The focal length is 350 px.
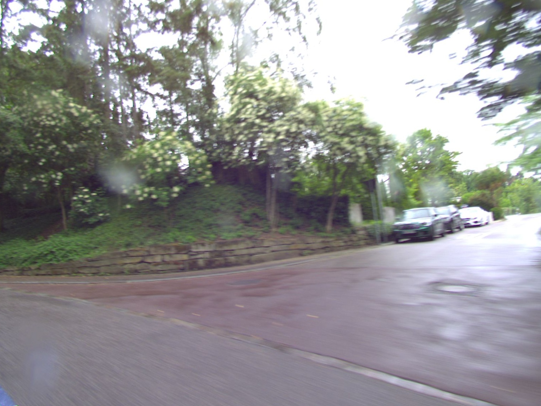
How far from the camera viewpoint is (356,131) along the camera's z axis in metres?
15.1

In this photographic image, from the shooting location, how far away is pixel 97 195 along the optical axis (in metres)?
16.0

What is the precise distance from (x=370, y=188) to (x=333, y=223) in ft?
16.8

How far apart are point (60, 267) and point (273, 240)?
6838 mm

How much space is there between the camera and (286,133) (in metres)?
12.5

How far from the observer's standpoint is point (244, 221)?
13330 mm

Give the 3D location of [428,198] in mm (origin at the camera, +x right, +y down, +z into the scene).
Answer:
(12084, -366, 27468)

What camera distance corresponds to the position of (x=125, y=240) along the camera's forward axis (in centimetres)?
1194

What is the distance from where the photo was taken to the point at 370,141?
1453cm

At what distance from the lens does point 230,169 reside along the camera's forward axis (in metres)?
15.7

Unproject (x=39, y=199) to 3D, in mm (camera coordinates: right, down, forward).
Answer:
(-11911, -166, 18002)

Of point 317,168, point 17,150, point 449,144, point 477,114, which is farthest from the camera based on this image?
point 449,144

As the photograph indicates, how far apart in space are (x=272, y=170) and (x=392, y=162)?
19.0 ft

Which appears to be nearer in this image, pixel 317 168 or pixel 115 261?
pixel 115 261

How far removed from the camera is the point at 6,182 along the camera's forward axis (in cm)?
1438

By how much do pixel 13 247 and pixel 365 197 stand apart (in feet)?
53.8

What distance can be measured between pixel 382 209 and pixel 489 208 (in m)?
27.7

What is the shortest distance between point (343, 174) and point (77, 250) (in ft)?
36.9

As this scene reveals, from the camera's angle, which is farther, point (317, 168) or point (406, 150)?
point (317, 168)

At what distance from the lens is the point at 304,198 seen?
16.8 meters

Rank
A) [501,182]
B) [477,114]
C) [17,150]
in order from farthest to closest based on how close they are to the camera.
[501,182]
[17,150]
[477,114]

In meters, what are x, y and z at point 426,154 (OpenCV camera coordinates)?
(18.65, -5.66, 42.70)

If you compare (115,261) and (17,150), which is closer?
(115,261)
